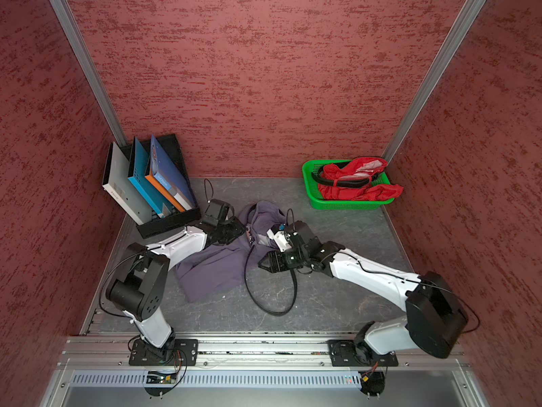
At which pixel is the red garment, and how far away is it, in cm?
(328, 171), 119.3 cm
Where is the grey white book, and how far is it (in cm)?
(116, 183), 82.7 cm
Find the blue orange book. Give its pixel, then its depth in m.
(163, 176), 0.844 m
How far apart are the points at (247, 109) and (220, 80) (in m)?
0.149
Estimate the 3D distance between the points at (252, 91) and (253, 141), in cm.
22.9
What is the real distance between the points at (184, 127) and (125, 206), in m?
0.409
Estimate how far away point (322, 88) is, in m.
0.907
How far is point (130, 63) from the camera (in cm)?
84.7
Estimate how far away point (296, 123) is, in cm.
102.6
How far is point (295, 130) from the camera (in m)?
1.056
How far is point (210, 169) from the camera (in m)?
1.236
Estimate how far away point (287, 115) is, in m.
0.995
